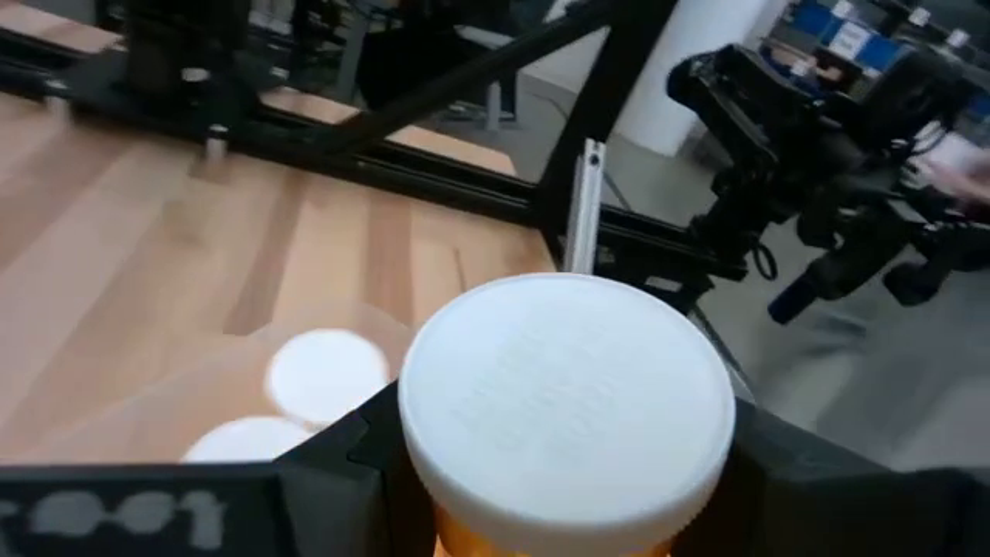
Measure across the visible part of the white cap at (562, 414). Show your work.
Actual size ~ 4.4 cm
Opposite edges: (401, 414), (733, 414)
Size in the image = 733 - 401 = 332 px
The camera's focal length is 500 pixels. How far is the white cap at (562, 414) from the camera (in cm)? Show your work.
Depth = focal length * actual size / size in the image = 500 * 4.4 / 332 = 6.6 cm
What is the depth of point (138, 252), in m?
0.305
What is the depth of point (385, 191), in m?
0.484
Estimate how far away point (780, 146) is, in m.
0.539
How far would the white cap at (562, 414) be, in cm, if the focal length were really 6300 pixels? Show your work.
Depth = focal length * actual size / size in the image = 6300 * 4.4 / 332 = 83.5 cm
